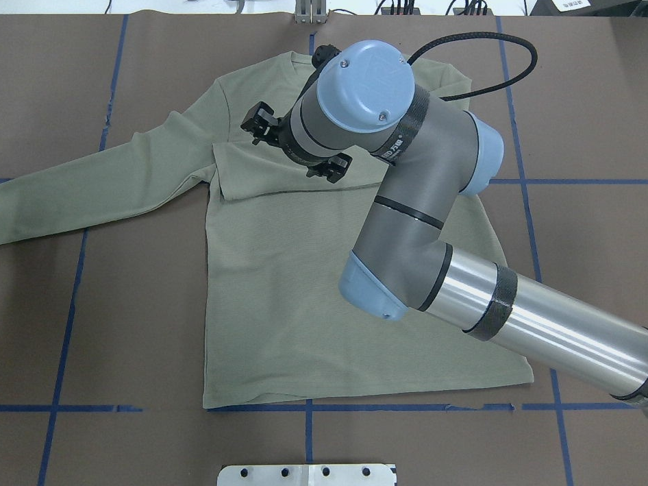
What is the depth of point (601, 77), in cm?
98.6
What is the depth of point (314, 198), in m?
0.884
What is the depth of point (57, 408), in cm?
75.7
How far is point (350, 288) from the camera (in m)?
0.473
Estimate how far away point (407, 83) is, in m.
0.414
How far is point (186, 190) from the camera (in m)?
0.884
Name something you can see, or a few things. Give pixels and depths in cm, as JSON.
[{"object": "aluminium frame post", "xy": [309, 7], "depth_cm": 98.7}]
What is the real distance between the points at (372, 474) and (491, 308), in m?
0.393
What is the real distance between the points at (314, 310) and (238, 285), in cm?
13.9
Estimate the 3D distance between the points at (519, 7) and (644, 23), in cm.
28.2
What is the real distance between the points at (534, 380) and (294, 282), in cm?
42.3
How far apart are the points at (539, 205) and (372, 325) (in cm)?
38.9
